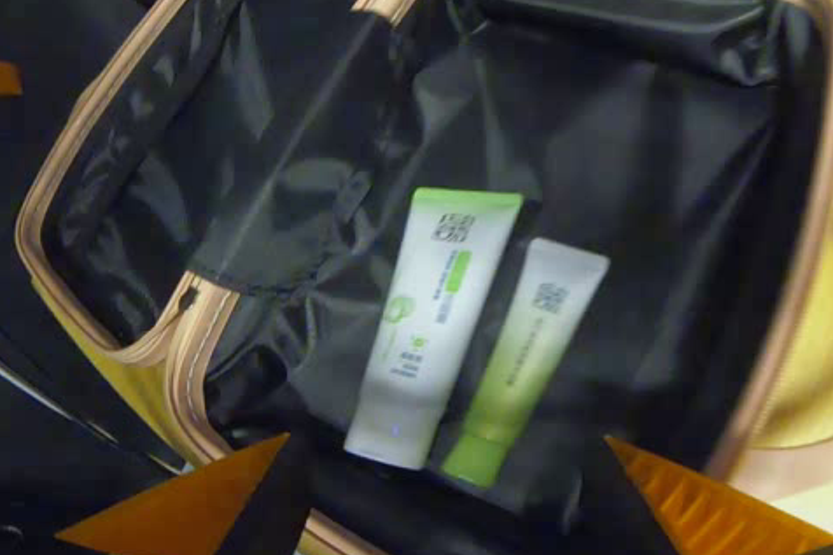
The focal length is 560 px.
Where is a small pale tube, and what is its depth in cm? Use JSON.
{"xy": [457, 219], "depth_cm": 27.2}
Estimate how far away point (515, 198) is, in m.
0.270
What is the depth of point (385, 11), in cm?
28.3
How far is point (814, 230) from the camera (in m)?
0.149
